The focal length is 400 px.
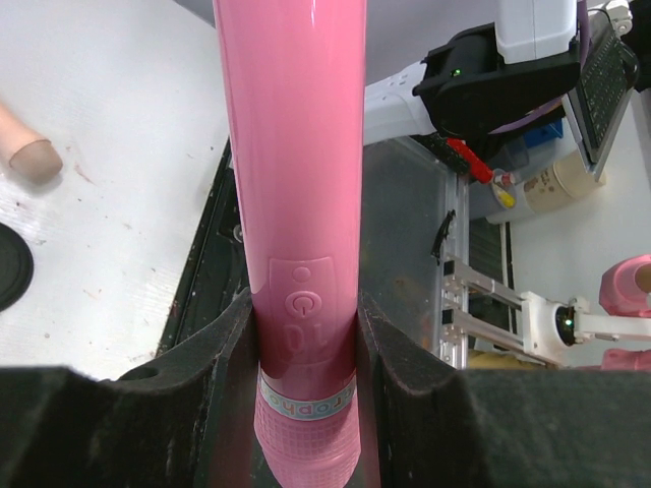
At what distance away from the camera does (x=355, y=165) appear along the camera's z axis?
0.312 feet

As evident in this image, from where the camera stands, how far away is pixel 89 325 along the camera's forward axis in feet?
1.513

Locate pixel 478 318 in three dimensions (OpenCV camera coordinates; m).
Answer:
(0.338, 0.157, 0.892)

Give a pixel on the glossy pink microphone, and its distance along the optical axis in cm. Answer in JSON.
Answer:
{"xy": [295, 153], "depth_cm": 8.8}

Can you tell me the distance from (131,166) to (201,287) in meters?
0.189

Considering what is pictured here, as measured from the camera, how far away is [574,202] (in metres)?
2.211

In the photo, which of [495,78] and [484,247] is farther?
[484,247]

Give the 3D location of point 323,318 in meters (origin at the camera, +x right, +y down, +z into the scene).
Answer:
(-0.001, 0.020, 0.114)

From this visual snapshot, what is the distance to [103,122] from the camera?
1.732 feet

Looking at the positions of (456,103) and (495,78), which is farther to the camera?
(456,103)

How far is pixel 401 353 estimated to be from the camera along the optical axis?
89 mm

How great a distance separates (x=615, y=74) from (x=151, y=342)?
36.85 inches

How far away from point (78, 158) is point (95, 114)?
69mm

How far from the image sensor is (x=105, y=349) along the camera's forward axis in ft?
1.525

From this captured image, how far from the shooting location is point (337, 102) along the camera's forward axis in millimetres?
84

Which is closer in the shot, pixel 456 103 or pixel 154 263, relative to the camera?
pixel 456 103

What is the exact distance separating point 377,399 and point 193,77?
694mm

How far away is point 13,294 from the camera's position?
1.379 ft
